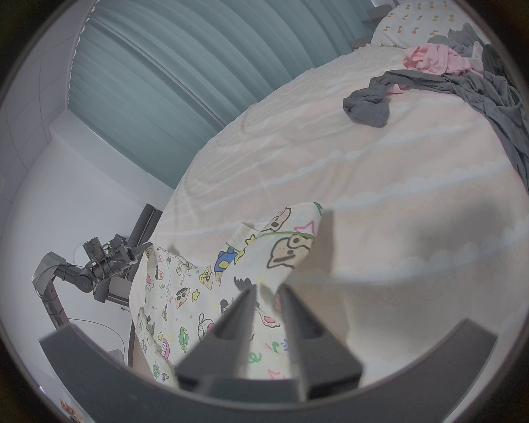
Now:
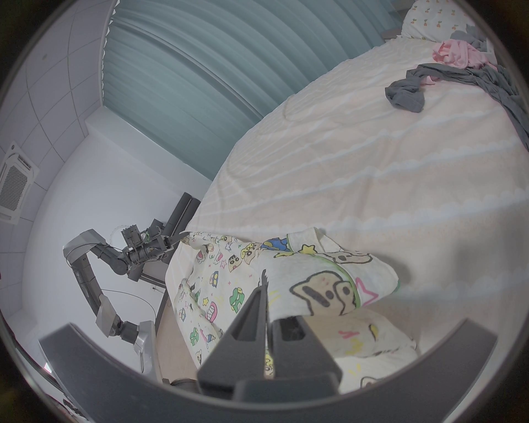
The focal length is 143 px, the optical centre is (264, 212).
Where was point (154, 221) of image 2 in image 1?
[116, 235]
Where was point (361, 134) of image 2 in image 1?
[310, 155]
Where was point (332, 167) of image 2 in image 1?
[275, 196]
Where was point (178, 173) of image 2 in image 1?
[139, 183]
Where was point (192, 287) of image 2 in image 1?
[148, 319]
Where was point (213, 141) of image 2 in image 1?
[175, 149]
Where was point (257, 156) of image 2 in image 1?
[211, 171]
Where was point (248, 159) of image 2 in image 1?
[203, 174]
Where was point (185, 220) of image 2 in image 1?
[148, 233]
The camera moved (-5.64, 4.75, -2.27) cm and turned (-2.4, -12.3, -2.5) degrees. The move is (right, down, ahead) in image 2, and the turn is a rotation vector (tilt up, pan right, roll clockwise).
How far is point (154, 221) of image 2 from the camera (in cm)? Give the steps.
Match in image 1: (116, 235)
Lens distortion: too large to triangulate
Depth ~ 188.7 cm
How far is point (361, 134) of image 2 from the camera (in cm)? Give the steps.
Match in image 1: (310, 155)
Lens distortion: too large to triangulate
Depth ~ 21.3 cm
